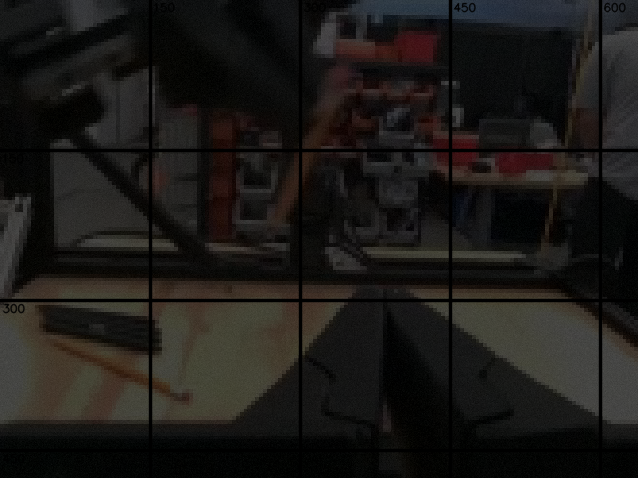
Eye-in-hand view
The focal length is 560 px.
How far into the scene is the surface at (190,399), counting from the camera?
47.4 centimetres.

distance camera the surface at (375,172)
214.9 centimetres.

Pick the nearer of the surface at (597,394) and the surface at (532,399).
The surface at (532,399).

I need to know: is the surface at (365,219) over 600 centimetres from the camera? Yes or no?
No.

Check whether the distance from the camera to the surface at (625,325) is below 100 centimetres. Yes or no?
Yes.

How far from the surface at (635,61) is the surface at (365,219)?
111.6 centimetres.

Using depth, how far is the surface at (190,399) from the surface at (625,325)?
49.6 centimetres.

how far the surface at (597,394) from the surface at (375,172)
168.2 centimetres.

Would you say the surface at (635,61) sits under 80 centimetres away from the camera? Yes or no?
No.

